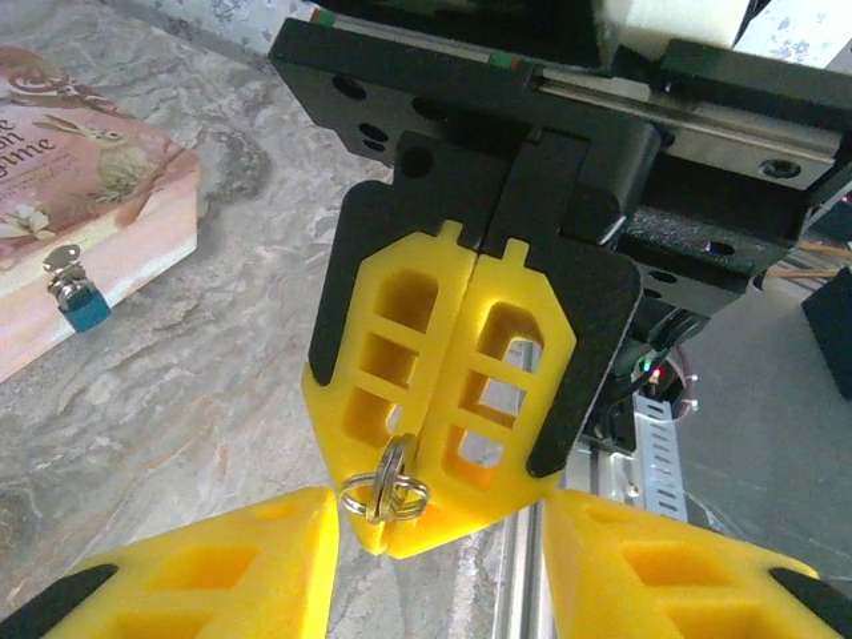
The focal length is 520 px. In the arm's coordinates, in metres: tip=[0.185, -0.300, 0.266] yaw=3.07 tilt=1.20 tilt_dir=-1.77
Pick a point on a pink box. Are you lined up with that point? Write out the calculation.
Pink box: at (93, 187)
Where the gripper would land if lowered vertically: (439, 516)
Gap right in the image ≈ -0.181 m
Gap up in the image ≈ 0.246 m
Image right, in the arm's axes = (cos(yaw), sin(yaw)) = (cos(3.07), sin(3.07)) = (-0.997, 0.072)
Image up, in the arm's axes = (-sin(yaw), cos(yaw)) = (-0.072, -0.997)
Move = gap right · image right + gap up · image up = -0.181 · (-0.997, 0.072) + 0.246 · (-0.072, -0.997) = (0.163, -0.258) m
Target = tip + move = (0.185, -0.300) + (0.163, -0.258) = (0.348, -0.558) m
Length of the move = √(0.163² + (-0.258)²) = 0.305 m
Lined up (within 0.02 m)? 0.305 ≥ 0.02, so no
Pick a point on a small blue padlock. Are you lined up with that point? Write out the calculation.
Small blue padlock: at (85, 306)
Where the gripper would land if lowered vertically: (439, 516)
Gap right in the image ≈ -0.172 m
Gap up in the image ≈ 0.190 m
Image right, in the arm's axes = (cos(yaw), sin(yaw)) = (cos(3.07), sin(3.07)) = (-0.997, 0.072)
Image up, in the arm's axes = (-sin(yaw), cos(yaw)) = (-0.072, -0.997)
Move = gap right · image right + gap up · image up = -0.172 · (-0.997, 0.072) + 0.190 · (-0.072, -0.997) = (0.158, -0.202) m
Target = tip + move = (0.185, -0.300) + (0.158, -0.202) = (0.343, -0.502) m
Length of the move = √(0.158² + (-0.202)²) = 0.256 m
Lined up (within 0.02 m)? 0.256 ≥ 0.02, so no
